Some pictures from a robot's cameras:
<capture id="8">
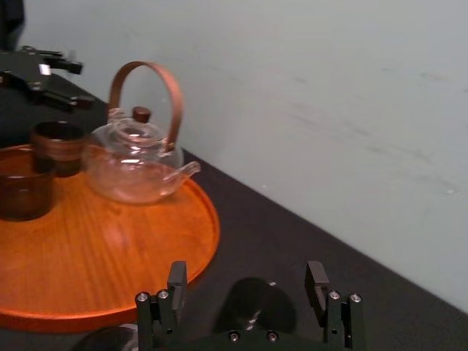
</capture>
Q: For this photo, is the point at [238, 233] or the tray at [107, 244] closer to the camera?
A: the tray at [107, 244]
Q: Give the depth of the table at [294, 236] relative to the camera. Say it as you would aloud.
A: forty-eight centimetres
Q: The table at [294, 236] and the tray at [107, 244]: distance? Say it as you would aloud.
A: twenty-eight centimetres
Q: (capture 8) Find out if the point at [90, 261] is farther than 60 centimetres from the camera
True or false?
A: false
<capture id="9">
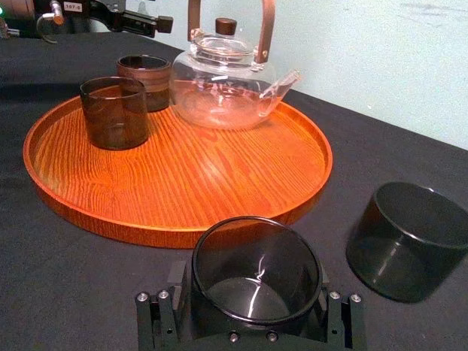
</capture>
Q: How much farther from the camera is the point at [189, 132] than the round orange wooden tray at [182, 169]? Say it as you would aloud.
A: seven centimetres
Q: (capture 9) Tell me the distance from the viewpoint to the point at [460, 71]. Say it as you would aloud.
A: forty centimetres
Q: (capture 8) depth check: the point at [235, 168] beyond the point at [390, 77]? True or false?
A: true
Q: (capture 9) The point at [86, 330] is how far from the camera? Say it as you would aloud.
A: seventeen centimetres
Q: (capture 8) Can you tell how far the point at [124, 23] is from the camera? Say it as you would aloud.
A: sixty-eight centimetres
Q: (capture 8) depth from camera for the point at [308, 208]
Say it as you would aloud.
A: fifty-six centimetres
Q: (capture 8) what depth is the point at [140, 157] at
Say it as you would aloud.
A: forty centimetres
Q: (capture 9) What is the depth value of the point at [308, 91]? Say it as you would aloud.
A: fifty-six centimetres
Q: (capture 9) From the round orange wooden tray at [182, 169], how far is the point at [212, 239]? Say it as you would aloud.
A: fourteen centimetres
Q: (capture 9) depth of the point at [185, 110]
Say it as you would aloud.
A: thirty-eight centimetres
